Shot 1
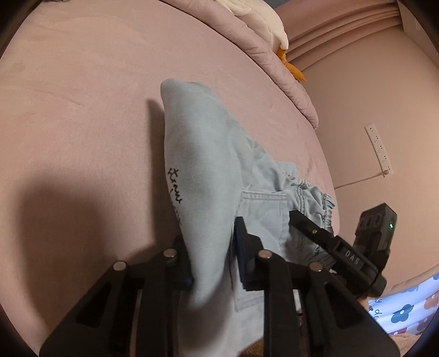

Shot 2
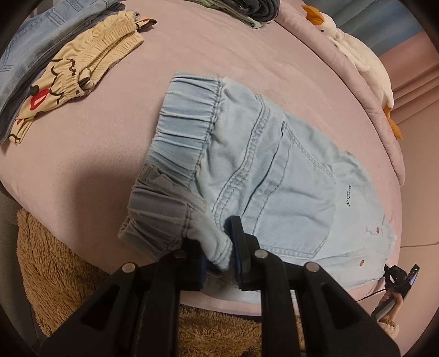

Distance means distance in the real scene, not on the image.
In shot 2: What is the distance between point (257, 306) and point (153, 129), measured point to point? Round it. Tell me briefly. The Euclidean distance from point (257, 306) to point (153, 129) measures 18 cm.
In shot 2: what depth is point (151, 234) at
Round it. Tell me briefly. The camera depth at point (151, 234) is 9 cm.
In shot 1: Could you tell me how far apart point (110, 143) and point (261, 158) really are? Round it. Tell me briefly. Between point (110, 143) and point (261, 158), the distance is 14 cm.
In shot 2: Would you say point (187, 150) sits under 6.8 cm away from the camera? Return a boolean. false
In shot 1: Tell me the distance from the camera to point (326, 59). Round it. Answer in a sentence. From where the picture was taken, point (326, 59) is about 109 cm away.
